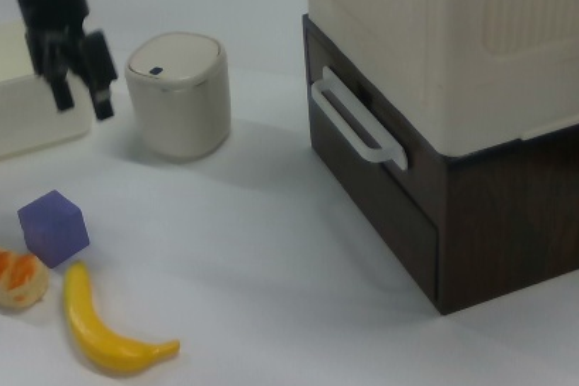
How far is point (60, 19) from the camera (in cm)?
93.3
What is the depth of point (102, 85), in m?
0.929
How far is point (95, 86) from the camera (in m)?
0.932
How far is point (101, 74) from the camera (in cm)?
95.3
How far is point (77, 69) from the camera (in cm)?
94.6
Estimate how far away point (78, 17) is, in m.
0.944
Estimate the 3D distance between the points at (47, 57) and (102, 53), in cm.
8.7
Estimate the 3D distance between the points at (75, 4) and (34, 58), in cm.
11.8
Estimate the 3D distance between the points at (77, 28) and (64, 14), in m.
0.022
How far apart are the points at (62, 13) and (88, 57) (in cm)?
5.8
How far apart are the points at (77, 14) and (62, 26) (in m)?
0.021
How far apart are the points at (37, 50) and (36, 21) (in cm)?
9.2
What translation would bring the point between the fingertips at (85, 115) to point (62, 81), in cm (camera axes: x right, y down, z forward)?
-3.1, -4.1, 2.7
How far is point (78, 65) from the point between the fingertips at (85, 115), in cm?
7.0
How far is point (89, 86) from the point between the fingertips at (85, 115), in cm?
7.2
